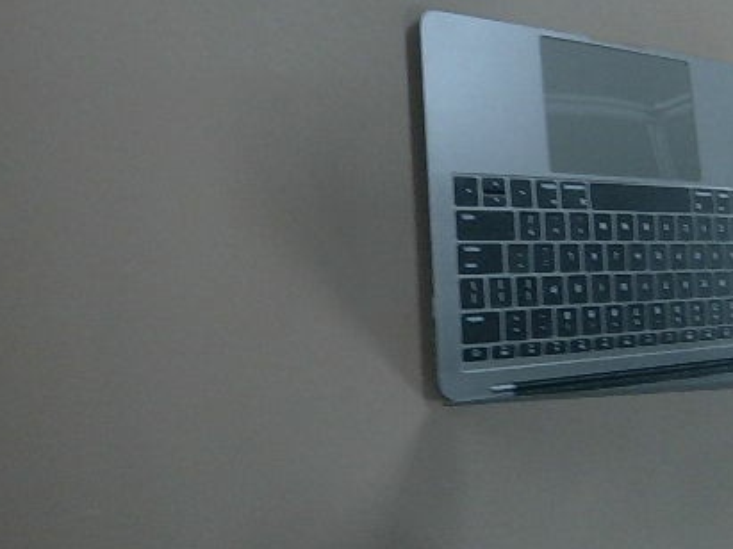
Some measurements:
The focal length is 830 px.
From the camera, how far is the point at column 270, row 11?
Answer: The depth is 0.404 m.
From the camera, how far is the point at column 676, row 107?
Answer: The depth is 0.540 m.
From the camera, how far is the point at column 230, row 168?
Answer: The depth is 0.386 m.
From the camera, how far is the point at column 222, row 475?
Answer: The depth is 0.371 m.
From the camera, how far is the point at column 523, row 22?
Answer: The depth is 0.490 m.
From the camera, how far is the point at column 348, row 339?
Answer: The depth is 0.409 m.
